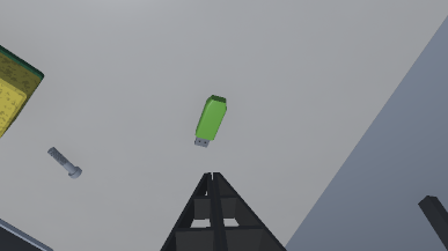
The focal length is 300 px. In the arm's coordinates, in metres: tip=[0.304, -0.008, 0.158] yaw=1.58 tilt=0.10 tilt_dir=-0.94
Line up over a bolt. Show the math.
Bolt: pixel (65, 162)
Going straight down, the gripper lands at: (211, 54)
Error right in the image ≈ -0.139 m
Error up in the image ≈ -0.112 m
Image right, in the arm's axes = (cos(yaw), sin(yaw)) = (cos(1.58), sin(1.58)) = (-0.009, 1.000)
Image up, in the arm's axes = (-sin(yaw), cos(yaw)) = (-1.000, -0.009)
Move = error right × image right + error up × image up = -0.139 × (-0.009, 1.000) + (-0.112) × (-1.000, -0.009) = (0.113, -0.138) m
Target = tip + move = (0.304, -0.008) + (0.113, -0.138) = (0.417, -0.146) m
Distance to move = √(0.113² + (-0.138)²) = 0.178 m
Already lined up (within 0.02 m)? 0.178 ≥ 0.02, so no
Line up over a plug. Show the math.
Plug: pixel (210, 119)
Going straight down, the gripper lands at: (211, 54)
Error right in the image ≈ 0.001 m
Error up in the image ≈ -0.053 m
Image right, in the arm's axes = (cos(yaw), sin(yaw)) = (cos(1.58), sin(1.58)) = (-0.009, 1.000)
Image up, in the arm's axes = (-sin(yaw), cos(yaw)) = (-1.000, -0.009)
Move = error right × image right + error up × image up = 0.001 × (-0.009, 1.000) + (-0.053) × (-1.000, -0.009) = (0.053, 0.001) m
Target = tip + move = (0.304, -0.008) + (0.053, 0.001) = (0.357, -0.007) m
Distance to move = √(0.053² + 0.001²) = 0.053 m
Already lined up (within 0.02 m)? 0.053 ≥ 0.02, so no
